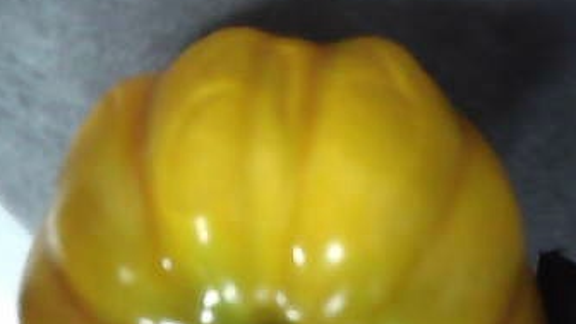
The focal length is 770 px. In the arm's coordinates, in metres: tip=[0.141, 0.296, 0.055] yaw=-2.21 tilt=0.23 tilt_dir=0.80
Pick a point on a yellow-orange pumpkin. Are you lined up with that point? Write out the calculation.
Yellow-orange pumpkin: pixel (287, 251)
Spot straight below the gripper: (255, 280)
Offset right in the picture ≈ 0.008 m
Offset up in the picture ≈ 0.017 m
Picture right, in the arm's axes = (cos(yaw), sin(yaw)) = (cos(-2.21), sin(-2.21)) = (-0.597, -0.803)
Picture up, in the arm's axes = (-sin(yaw), cos(yaw)) = (0.803, -0.597)
Move = offset right × picture right + offset up × picture up = 0.008 × (-0.597, -0.803) + 0.017 × (0.803, -0.597) = (0.009, -0.017) m
Target = tip + move = (0.141, 0.296) + (0.009, -0.017) = (0.150, 0.279) m
Length of the move = √(0.009² + (-0.017)²) = 0.019 m
Lined up (within 0.02 m)? 0.019 < 0.02, so yes
